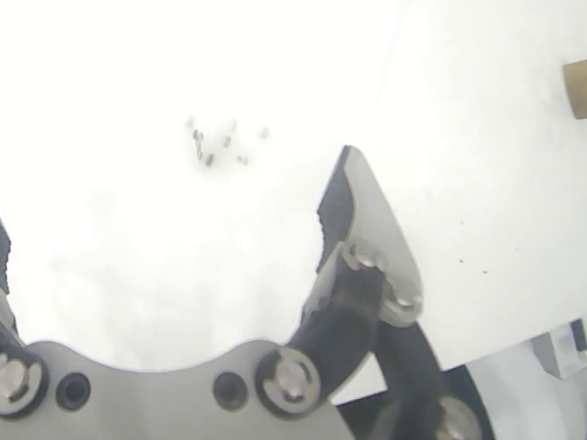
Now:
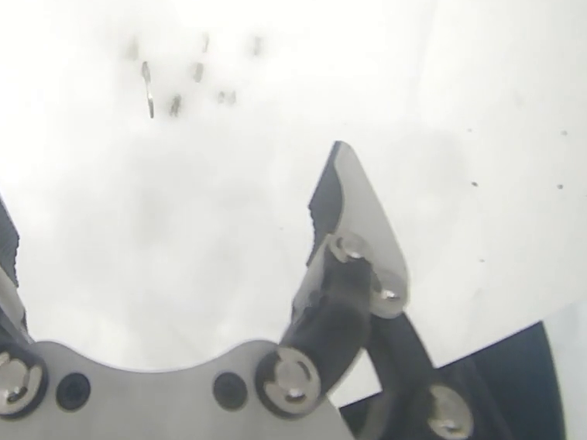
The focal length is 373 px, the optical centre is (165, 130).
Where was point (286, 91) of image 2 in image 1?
[280, 164]
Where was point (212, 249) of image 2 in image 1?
[217, 263]
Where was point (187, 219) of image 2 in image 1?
[204, 238]
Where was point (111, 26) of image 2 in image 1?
[179, 106]
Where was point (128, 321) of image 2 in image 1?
[147, 310]
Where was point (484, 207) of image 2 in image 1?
hidden
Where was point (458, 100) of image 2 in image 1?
[388, 188]
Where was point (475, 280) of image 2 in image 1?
hidden
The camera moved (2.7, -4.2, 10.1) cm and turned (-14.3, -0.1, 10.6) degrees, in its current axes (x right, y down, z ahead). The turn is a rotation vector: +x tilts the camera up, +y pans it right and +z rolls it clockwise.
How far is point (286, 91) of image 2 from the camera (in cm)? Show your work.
Same point in image 1: (280, 164)
Lens distortion: small
With the camera's turn undone = (280, 164) rotated by (14.3, 0.1, -10.6) degrees = (278, 48)
Disparity in y = 48 - 91 = -43 px
Pixels from centre = 48 - 130 = -82 px
Depth = (focal length * move down - pixels from centre * move ahead) / disparity = (373 * (-4.2) - (-82) * 10.1) / (-43) = (-1566.6 - (-828.2)) / (-43) = -738.4 / (-43) = 17.2 cm
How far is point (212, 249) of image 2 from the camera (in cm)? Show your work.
Same point in image 1: (217, 263)
Lens distortion: small
With the camera's turn undone = (217, 263) rotated by (14.3, 0.1, -10.6) degrees = (229, 154)
Disparity in y = 154 - 249 = -95 px
Pixels from centre = 154 - 130 = 24 px
Depth = (focal length * move down - pixels from centre * move ahead) / disparity = (373 * (-4.2) - 24 * 10.1) / (-95) = (-1566.6 - 242.4) / (-95) = -1809 / (-95) = 19.0 cm
